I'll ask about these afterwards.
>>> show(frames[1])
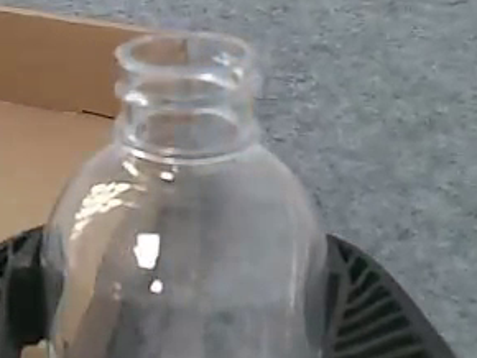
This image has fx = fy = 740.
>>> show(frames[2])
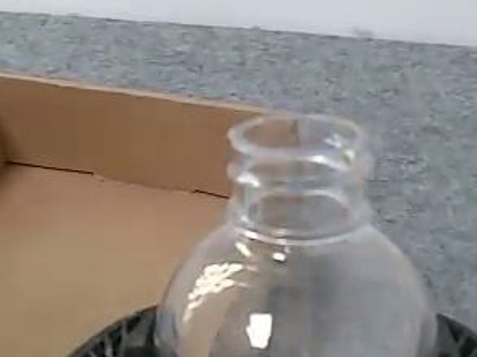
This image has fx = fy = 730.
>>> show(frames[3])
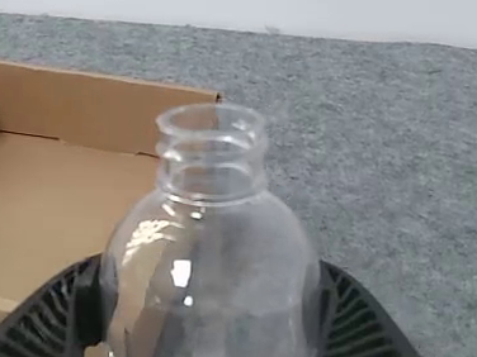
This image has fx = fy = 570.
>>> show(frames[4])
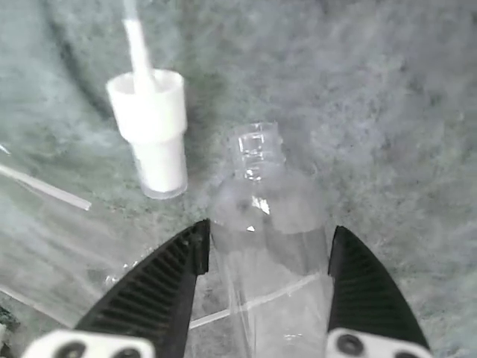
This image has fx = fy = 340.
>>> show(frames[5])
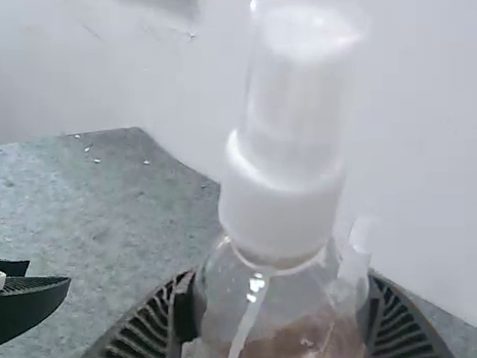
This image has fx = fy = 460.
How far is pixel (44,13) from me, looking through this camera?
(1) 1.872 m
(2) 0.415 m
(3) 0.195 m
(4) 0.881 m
4
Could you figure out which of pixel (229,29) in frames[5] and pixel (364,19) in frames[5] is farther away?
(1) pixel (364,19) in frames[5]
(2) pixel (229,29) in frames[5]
2
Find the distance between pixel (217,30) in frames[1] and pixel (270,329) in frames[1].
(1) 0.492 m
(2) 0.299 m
2
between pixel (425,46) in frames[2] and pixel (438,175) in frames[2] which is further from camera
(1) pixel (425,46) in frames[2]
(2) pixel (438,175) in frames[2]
1
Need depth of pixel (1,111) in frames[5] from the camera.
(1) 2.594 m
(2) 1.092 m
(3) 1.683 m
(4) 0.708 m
2
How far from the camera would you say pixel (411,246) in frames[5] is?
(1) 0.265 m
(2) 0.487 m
2
